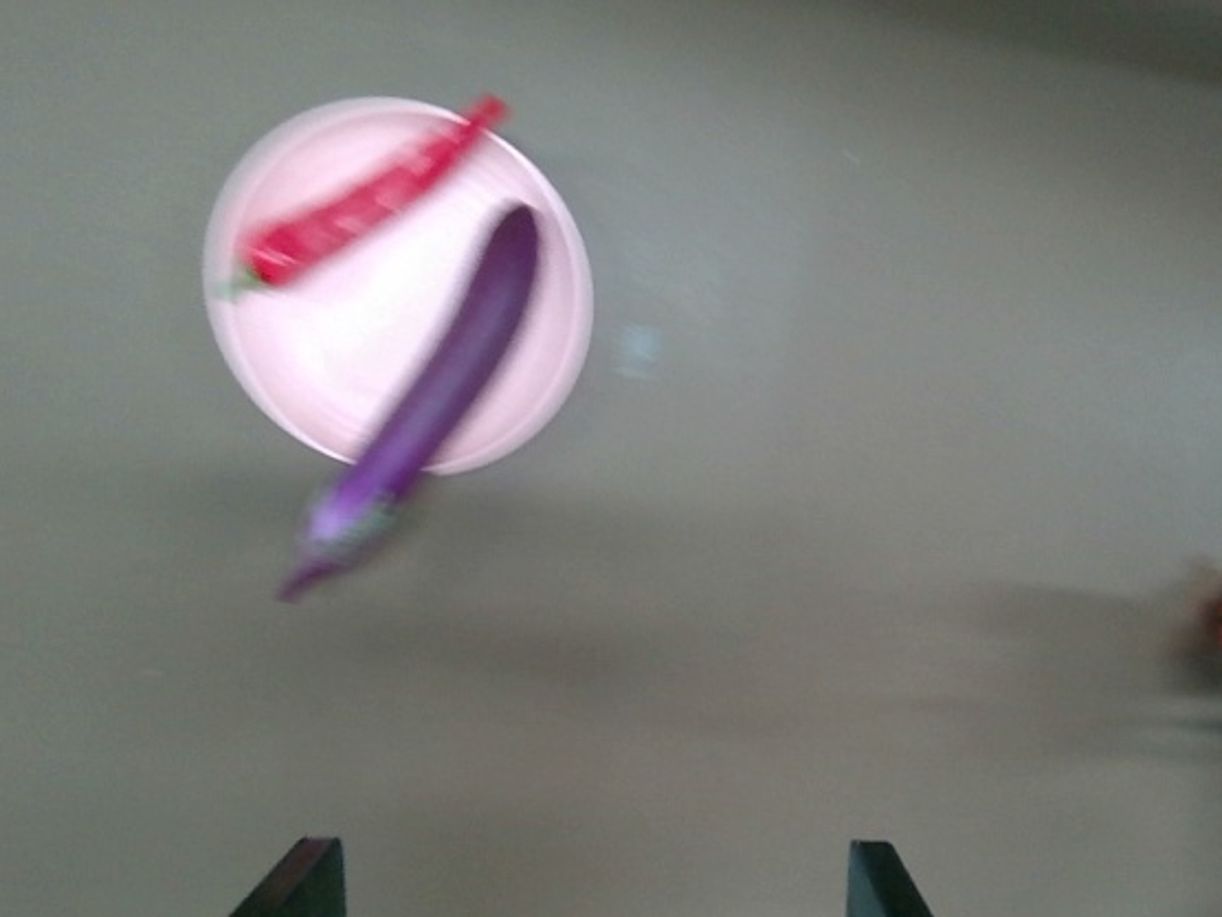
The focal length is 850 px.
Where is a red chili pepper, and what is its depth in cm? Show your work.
Pixel: (282, 251)
Opposite edges: (246, 273), (491, 126)
Size in the image = sqrt((491 - 246)^2 + (273 - 126)^2) = 286 px
True size: about 15.2 cm
Depth = focal length * true size / size in the image = 850 * 15.2 / 286 = 45.2 cm
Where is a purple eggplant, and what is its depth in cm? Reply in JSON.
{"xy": [354, 515], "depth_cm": 44.5}
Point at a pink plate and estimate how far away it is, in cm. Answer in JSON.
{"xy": [326, 346], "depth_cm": 48.5}
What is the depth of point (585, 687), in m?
0.553
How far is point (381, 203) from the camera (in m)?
0.458
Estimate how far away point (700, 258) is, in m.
0.514
